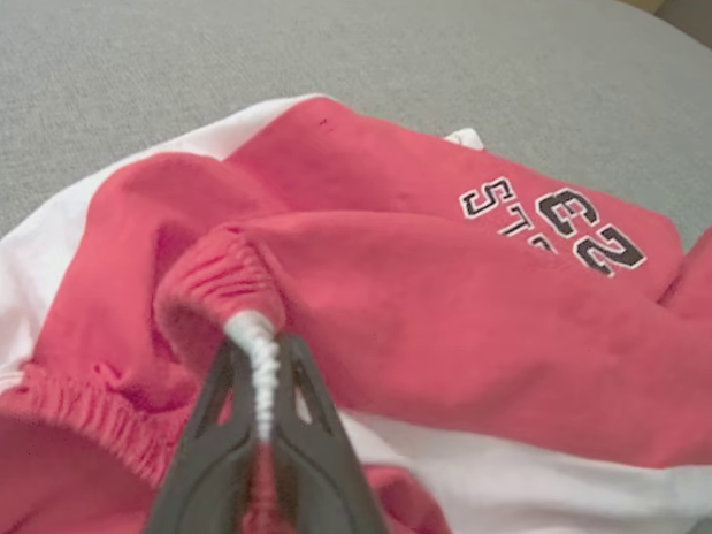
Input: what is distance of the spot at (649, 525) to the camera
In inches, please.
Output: 6.2 inches.
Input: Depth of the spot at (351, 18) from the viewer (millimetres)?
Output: 351 millimetres.
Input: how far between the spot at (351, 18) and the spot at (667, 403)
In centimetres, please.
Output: 27.9 centimetres.
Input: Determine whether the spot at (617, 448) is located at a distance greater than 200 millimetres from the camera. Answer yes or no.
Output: No.
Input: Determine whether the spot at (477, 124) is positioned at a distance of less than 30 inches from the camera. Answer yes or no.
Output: Yes.
